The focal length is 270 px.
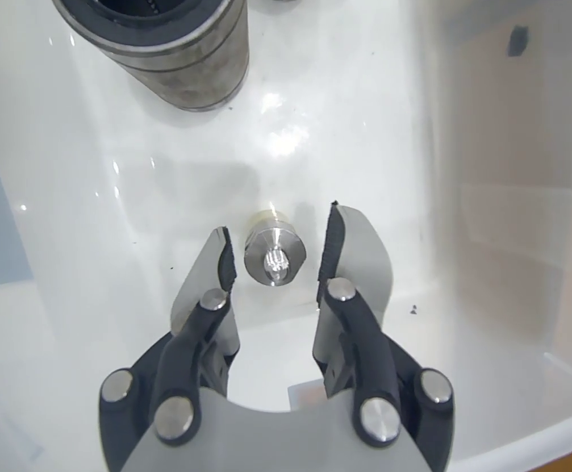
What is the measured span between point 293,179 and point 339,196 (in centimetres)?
2.8

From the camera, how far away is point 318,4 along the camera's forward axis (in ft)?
0.421

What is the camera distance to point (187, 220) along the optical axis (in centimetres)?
14.7

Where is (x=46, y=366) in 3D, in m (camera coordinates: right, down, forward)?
(-0.144, 0.078, 0.157)

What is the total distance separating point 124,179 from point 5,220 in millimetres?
66

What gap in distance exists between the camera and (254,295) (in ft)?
0.530

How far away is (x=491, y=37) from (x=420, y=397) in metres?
0.130

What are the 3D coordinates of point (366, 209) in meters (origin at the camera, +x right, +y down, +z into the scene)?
(0.045, -0.015, 0.155)

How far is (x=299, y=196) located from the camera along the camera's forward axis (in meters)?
0.151

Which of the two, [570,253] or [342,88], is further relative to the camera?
[342,88]

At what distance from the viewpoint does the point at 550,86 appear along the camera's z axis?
80 mm

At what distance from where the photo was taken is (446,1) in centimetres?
11.2

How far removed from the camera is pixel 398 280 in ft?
0.547

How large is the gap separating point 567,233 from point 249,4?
6.49 inches

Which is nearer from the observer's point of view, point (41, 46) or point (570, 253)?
point (570, 253)

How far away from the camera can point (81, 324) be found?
15.2cm

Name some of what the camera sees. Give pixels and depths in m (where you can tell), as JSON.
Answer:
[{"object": "large dark ringed metal sleeve", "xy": [163, 17], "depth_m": 0.067}, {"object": "small silver stud", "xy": [275, 259]}]
